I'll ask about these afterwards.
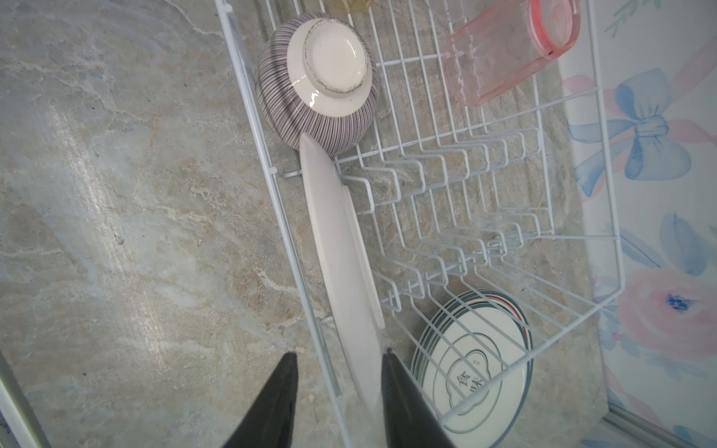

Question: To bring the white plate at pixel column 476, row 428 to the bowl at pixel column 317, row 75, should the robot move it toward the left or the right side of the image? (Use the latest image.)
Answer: left

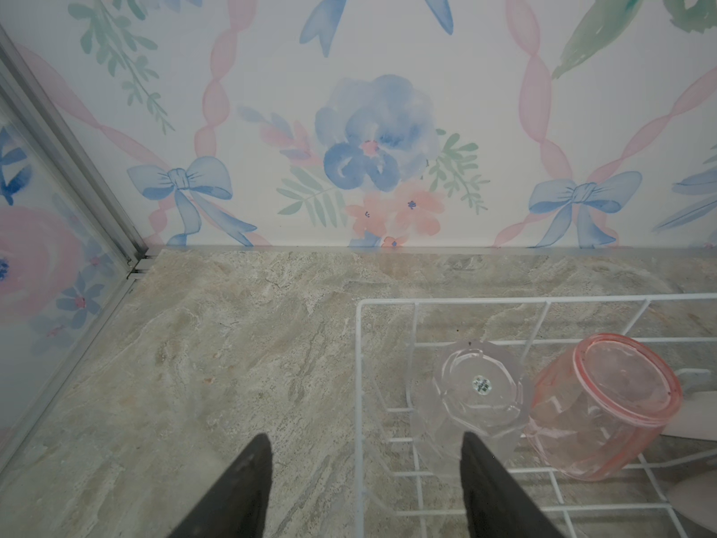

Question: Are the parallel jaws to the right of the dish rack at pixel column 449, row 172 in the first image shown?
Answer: nope

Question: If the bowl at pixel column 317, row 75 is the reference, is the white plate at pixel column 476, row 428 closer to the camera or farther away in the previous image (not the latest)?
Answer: farther

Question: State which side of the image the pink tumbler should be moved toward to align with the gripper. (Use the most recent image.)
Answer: left

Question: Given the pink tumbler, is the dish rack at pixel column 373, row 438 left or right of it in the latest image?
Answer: left

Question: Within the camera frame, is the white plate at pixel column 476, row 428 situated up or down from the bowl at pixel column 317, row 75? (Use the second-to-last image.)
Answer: down

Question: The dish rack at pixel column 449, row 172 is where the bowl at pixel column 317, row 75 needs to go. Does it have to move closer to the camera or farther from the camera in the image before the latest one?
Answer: farther

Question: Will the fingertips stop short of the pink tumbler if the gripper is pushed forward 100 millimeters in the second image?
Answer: nope

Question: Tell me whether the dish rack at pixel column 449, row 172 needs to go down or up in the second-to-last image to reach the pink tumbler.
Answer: up

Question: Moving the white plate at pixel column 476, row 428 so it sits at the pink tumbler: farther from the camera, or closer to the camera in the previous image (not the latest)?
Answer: closer

